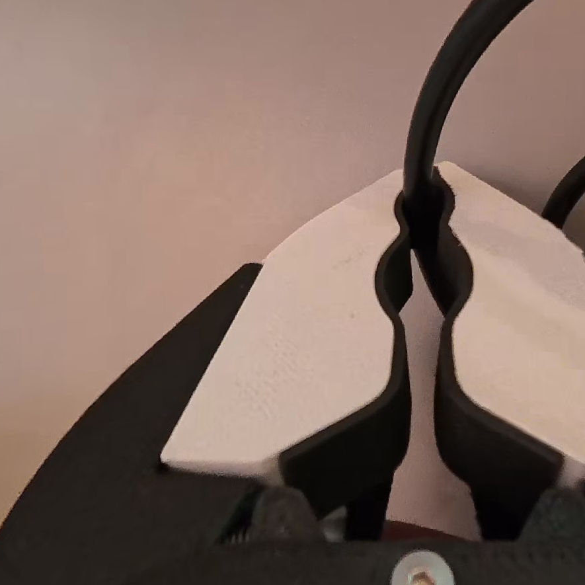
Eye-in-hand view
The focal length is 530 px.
<question>depth from camera for the point at (x=256, y=177)
A: 0.814 meters
B: 0.171 meters
C: 0.373 meters</question>
<answer>B</answer>
<question>How far off is the point at (x=295, y=108) from whoever took this picture?
A: 0.161 meters
B: 0.075 meters
C: 0.035 meters
D: 0.348 meters</question>
<answer>A</answer>
<question>What depth does the camera see the point at (x=236, y=342) at?
A: 0.153 meters
B: 0.085 meters</question>
<answer>B</answer>
<question>I want to know how far the point at (x=65, y=481) is from the camera.
A: 0.073 meters
B: 0.105 meters</question>
<answer>A</answer>
<question>Compute the depth of the point at (x=117, y=18) in camera coordinates.
A: 0.188 meters
B: 0.330 meters
C: 0.578 meters
D: 0.107 meters</question>
<answer>A</answer>
<question>distance camera the point at (x=78, y=246)
A: 0.122 meters
B: 0.073 meters
C: 0.207 meters
D: 0.349 meters</question>
<answer>C</answer>
<question>Estimate the distance between the camera and the point at (x=70, y=14).
A: 0.705 meters
B: 0.197 meters
C: 0.461 meters
D: 0.301 meters</question>
<answer>B</answer>
<question>If you stretched a string from the point at (x=117, y=18) straight to the point at (x=256, y=177), how long would it be?
A: 0.381 meters
B: 0.130 meters
C: 0.222 meters
D: 0.076 meters</question>
<answer>D</answer>
